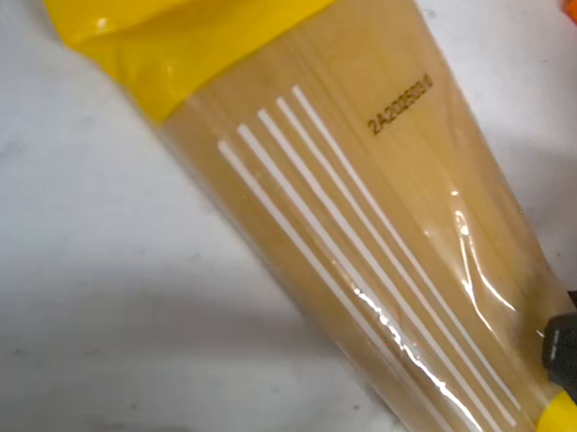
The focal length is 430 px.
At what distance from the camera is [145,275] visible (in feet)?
0.355

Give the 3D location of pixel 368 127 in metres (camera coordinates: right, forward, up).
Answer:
(0.022, 0.114, 0.022)

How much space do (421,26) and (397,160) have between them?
0.134 feet

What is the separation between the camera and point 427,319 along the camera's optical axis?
0.375ft

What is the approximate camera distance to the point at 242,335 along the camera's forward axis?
4.50 inches

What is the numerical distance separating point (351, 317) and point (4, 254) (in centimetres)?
7.3

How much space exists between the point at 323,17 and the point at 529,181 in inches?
4.57

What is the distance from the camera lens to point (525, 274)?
0.125 m

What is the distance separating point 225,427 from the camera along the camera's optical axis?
0.109 meters

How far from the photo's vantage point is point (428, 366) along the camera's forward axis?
0.113 meters

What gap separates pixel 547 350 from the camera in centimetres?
11.1

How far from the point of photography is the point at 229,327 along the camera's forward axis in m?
0.113

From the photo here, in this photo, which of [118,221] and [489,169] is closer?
[118,221]

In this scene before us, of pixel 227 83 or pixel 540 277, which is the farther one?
pixel 540 277

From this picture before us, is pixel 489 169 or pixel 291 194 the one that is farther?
pixel 489 169

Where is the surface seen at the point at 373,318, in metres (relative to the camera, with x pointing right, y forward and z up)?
(0.023, 0.112, -0.025)

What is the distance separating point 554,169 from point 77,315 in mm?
189

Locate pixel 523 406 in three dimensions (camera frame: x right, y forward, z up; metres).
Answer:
(0.071, 0.117, -0.054)

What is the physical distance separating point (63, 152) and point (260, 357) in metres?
0.061

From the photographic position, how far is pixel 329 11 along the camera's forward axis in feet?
0.376

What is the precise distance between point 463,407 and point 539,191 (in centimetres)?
10.6
